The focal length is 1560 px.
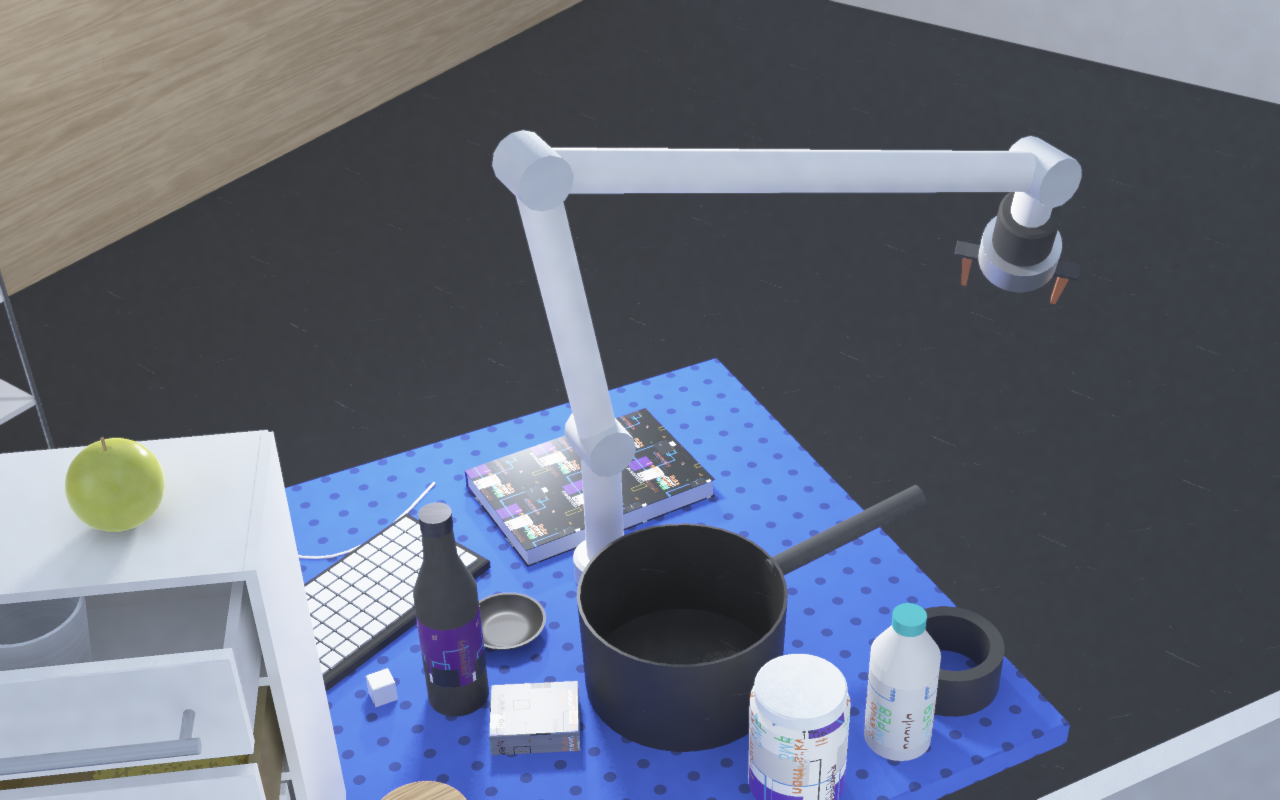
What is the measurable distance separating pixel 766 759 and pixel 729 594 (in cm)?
25.3

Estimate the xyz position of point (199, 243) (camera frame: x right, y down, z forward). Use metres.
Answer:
(-1.061, -0.377, 3.757)

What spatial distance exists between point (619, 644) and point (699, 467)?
0.278 m

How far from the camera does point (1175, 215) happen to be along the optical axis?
3.748m

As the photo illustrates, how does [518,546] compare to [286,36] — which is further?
[286,36]

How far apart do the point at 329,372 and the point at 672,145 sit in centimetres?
126.9

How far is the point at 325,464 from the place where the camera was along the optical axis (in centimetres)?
303.5

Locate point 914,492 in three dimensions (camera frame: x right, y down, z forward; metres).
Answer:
(0.272, 0.092, 1.545)

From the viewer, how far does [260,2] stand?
390.0 cm

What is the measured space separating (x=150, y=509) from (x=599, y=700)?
543 millimetres

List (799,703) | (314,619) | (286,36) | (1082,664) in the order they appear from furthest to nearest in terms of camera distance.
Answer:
(286,36), (1082,664), (314,619), (799,703)

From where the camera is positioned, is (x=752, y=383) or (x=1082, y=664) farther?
(x=752, y=383)

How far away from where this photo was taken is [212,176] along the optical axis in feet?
12.990

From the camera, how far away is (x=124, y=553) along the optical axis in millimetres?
1084

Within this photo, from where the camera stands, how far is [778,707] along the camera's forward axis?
1.338 meters

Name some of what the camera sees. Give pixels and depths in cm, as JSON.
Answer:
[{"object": "book", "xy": [552, 488], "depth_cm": 175.6}, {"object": "pot", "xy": [693, 620], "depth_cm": 160.5}]

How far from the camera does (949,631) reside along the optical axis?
61.06 inches

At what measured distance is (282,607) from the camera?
3.820ft
